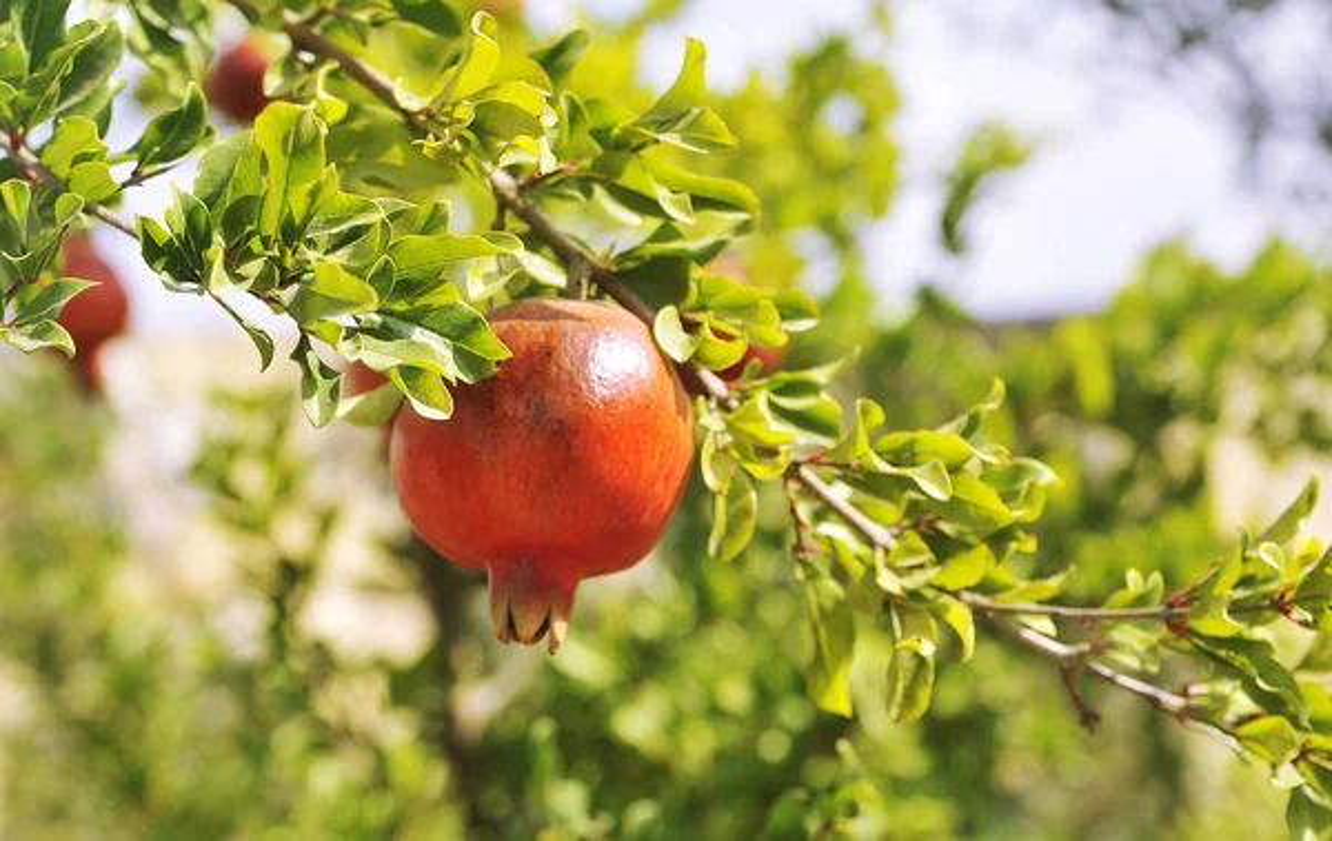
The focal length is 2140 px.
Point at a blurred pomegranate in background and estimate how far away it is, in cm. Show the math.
Pixel: (92, 307)
Edges: (85, 231), (98, 391)
Size in the image = √((98 − 85)² + (391 − 231)²) = 161 px
Actual size ≈ 7.0 cm
Distance from the camera = focal length × actual size ÷ size in the image = 2140 × 7.0 ÷ 161 = 93.0 cm
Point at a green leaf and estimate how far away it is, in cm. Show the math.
Pixel: (829, 642)
Edges: (822, 573), (835, 713)
Size in the image = √((835 − 822)² + (713 − 573)²) = 141 px
Actual size ≈ 4.4 cm
Distance from the camera = focal length × actual size ÷ size in the image = 2140 × 4.4 ÷ 141 = 66.8 cm
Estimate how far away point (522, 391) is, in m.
0.58
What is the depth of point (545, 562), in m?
0.59
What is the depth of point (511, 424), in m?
0.58
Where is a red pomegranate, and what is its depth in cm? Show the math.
Pixel: (551, 460)
Edges: (493, 624), (627, 313)
Size in the image = √((627 − 493)² + (624 − 313)²) = 339 px
Actual size ≈ 9.2 cm
Distance from the camera = focal length × actual size ÷ size in the image = 2140 × 9.2 ÷ 339 = 58.1 cm
